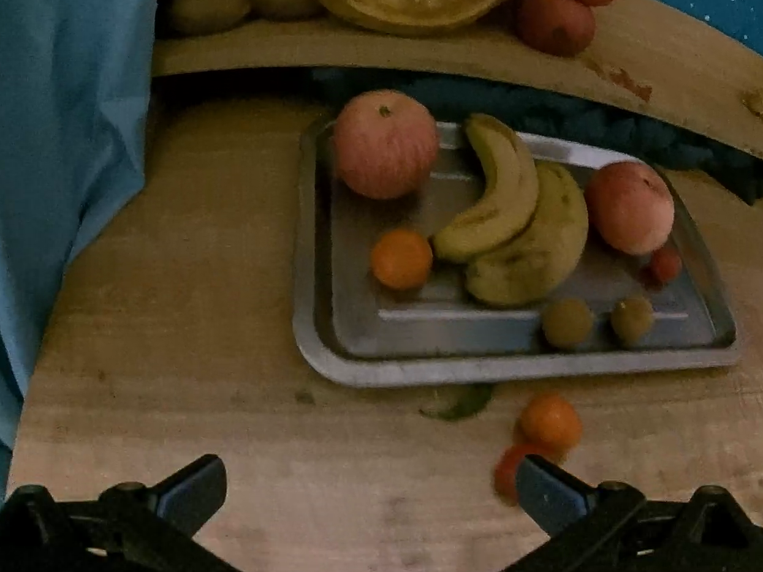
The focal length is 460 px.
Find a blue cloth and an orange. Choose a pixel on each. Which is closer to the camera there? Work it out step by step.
Blue cloth: pixel (29, 83), depth ≈ 16.0 cm
Orange: pixel (399, 255), depth ≈ 23.4 cm
Compare the depths: 16.0 < 23.4
Answer: blue cloth
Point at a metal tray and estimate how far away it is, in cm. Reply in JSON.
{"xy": [362, 335], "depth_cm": 24.2}
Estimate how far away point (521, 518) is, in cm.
20.6
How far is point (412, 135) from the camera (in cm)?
23.7
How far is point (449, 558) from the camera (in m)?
0.196
